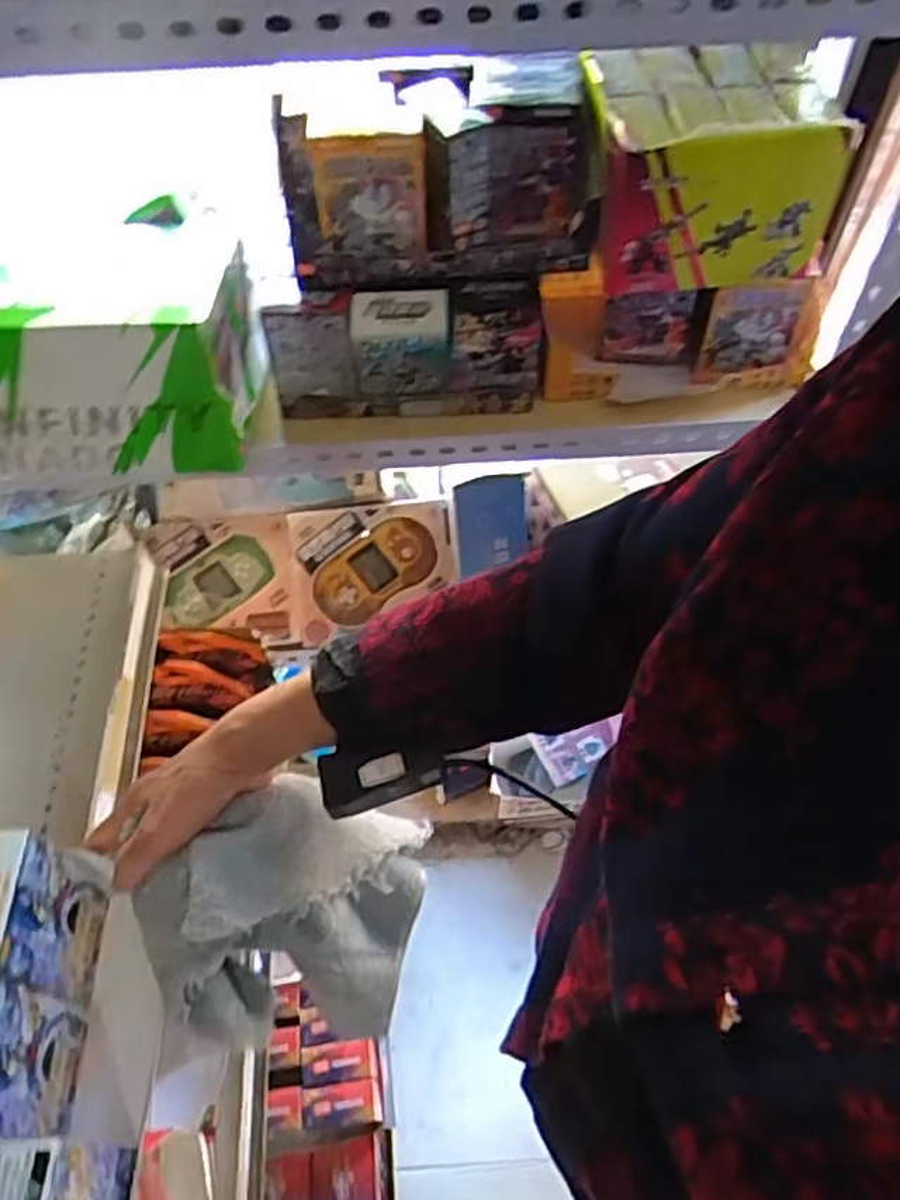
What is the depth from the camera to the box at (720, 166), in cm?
59.0
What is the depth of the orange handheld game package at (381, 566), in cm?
88.6
